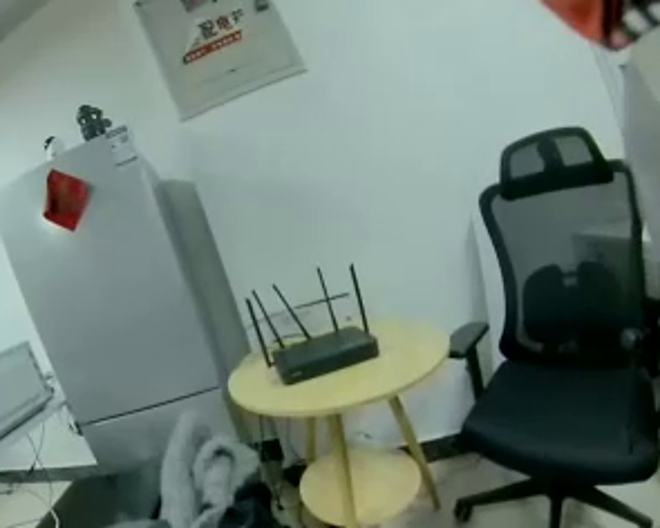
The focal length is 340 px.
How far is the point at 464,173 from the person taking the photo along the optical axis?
1.356m

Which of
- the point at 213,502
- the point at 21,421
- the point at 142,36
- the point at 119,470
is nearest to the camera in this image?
the point at 213,502

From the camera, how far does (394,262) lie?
133.5 cm

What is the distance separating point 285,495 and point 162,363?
0.859 m

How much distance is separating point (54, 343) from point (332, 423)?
0.885 meters

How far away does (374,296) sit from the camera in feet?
4.366

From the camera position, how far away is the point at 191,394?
36.61 inches

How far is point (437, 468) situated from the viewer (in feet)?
4.425

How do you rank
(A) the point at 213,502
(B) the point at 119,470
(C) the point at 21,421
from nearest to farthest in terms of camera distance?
(A) the point at 213,502
(C) the point at 21,421
(B) the point at 119,470

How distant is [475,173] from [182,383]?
1.289 meters

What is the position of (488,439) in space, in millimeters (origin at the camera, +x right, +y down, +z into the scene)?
(444, 421, 849)

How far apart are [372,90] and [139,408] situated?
4.548ft

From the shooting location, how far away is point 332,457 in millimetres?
1149

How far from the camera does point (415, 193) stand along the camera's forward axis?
1.334 m

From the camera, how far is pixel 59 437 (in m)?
1.302

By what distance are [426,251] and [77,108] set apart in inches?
60.66

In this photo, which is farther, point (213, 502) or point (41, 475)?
point (41, 475)

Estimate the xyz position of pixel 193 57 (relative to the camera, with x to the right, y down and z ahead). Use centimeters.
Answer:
(-45.1, -82.9, 120.3)

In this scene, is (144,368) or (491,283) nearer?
(144,368)

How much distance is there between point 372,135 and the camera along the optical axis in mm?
1306

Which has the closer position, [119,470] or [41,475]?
[119,470]

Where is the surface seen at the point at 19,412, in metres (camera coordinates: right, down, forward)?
(-0.957, 0.447, 0.683)

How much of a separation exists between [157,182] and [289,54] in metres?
0.691
